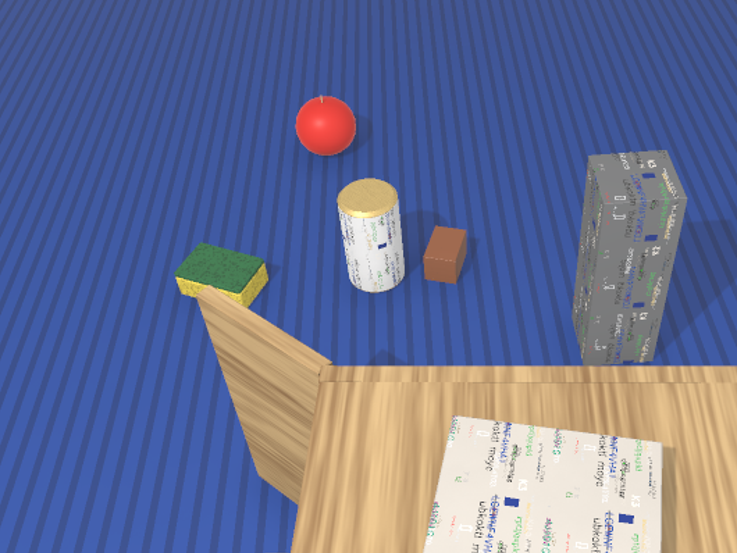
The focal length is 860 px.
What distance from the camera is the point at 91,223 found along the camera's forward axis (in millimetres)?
1140

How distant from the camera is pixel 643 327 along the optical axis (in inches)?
33.33

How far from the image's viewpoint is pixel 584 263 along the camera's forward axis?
0.84 meters

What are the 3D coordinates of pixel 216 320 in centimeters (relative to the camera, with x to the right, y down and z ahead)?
(-11.5, 3.3, 66.2)

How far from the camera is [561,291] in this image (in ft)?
3.19

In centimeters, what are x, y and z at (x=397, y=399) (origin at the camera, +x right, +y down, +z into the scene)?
(1.9, 8.2, 56.8)

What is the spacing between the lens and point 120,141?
126.9 centimetres

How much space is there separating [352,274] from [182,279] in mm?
195

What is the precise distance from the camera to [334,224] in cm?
109.3

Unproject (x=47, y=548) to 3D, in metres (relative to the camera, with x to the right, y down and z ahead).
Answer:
(-0.292, 0.249, 0.806)

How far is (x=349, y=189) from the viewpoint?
37.18 inches

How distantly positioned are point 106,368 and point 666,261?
1.971ft

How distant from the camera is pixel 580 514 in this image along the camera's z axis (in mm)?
468

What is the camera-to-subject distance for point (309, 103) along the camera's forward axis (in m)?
1.16
